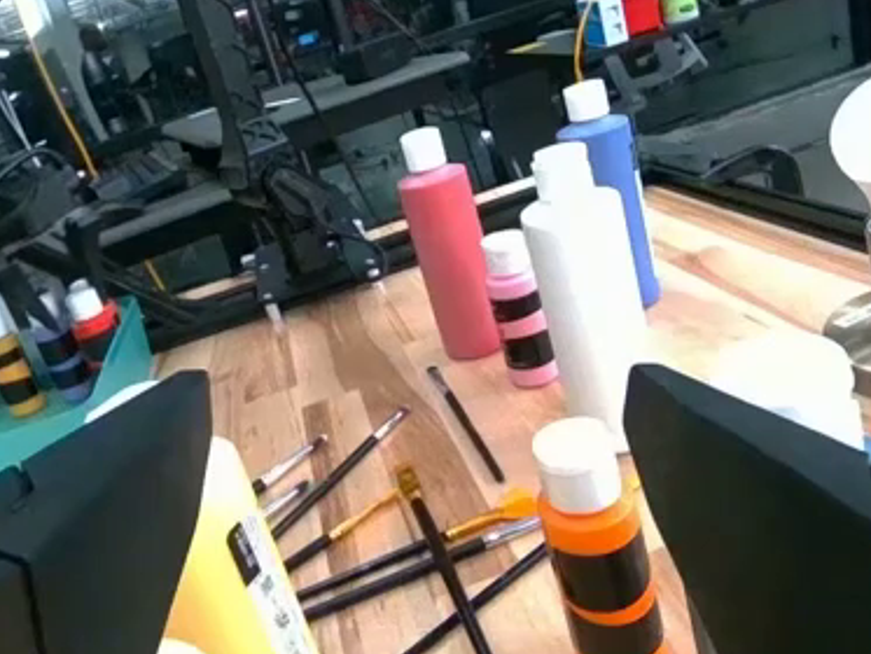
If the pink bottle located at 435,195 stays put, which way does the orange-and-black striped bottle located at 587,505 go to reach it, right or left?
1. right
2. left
2
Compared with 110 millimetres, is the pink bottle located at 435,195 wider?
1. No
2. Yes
1
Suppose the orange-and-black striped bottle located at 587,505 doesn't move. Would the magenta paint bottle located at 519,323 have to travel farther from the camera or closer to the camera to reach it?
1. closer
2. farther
1
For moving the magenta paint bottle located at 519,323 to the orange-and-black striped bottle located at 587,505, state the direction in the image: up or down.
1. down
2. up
1
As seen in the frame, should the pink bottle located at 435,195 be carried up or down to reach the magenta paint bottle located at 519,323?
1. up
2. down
2
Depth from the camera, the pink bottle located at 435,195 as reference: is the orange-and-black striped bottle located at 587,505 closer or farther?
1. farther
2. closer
2
